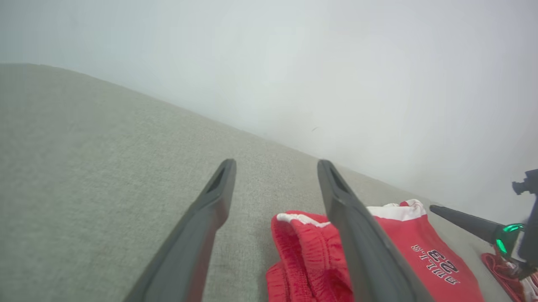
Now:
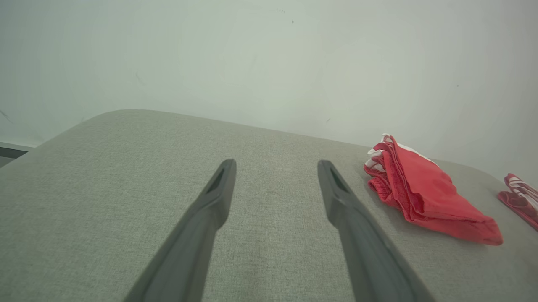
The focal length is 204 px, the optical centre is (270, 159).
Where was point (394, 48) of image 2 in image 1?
[405, 65]
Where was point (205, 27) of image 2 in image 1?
out of view
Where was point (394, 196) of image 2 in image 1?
hidden
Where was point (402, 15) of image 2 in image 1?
[424, 28]
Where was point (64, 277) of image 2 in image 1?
out of view
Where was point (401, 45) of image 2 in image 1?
[413, 62]
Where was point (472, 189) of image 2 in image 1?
[459, 248]
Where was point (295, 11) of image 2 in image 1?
out of view
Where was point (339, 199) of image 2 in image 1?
on the gripper
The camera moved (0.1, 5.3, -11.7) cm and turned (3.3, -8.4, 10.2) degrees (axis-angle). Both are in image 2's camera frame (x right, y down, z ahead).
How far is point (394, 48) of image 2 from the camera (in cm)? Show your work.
Match in image 1: (405, 65)
Lens distortion: small
With the camera's turn undone = (405, 65) rotated by (-3.3, 8.4, -10.2) degrees = (427, 43)
Disparity in x = 427 - 394 = 33 px
Pixels from centre = 427 - 270 = 157 px
Depth = (focal length * move right - pixels from centre * move ahead) / disparity = (204 * 0.1 - 157 * (-11.7)) / 33 = (20.4 - (-1836.9)) / 33 = 1857.3 / 33 = 56.3 cm
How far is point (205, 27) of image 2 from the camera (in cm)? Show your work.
Match in image 1: out of view, so can't triangulate
Depth by eye: about 52.8 cm
